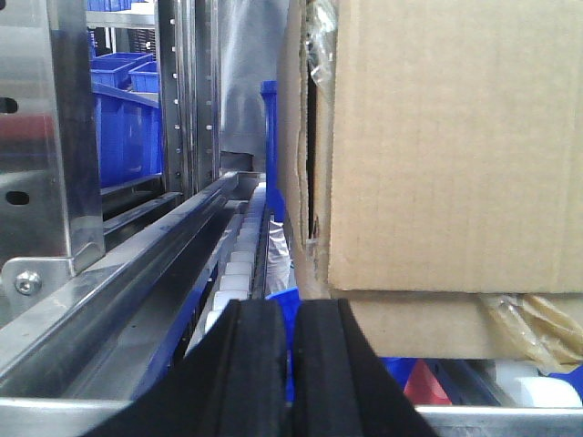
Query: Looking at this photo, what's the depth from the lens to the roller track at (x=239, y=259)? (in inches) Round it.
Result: Approximately 19 in.
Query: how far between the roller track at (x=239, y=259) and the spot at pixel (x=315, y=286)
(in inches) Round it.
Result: About 10 in, straight-line.
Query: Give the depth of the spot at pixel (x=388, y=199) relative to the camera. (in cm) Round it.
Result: Estimated at 21 cm.
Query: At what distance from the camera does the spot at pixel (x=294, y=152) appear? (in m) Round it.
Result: Depth: 0.26 m.
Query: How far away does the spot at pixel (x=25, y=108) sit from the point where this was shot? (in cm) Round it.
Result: Around 24 cm.
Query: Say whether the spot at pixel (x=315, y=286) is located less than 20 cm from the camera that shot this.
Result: no
